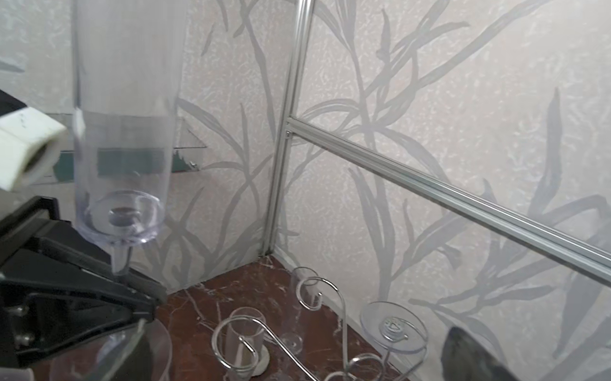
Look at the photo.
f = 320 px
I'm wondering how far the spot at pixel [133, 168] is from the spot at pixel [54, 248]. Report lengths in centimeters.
About 9.2 centimeters.
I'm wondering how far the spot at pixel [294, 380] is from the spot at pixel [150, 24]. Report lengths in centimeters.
About 68.9 centimeters.
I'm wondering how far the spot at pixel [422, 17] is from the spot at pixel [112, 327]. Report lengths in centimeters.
About 67.7 centimeters.
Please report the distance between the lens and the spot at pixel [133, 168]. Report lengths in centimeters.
About 14.5 centimeters.
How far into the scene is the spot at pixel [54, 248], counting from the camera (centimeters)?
About 19.0 centimeters.
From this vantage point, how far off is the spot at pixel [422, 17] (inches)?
About 24.5 inches.
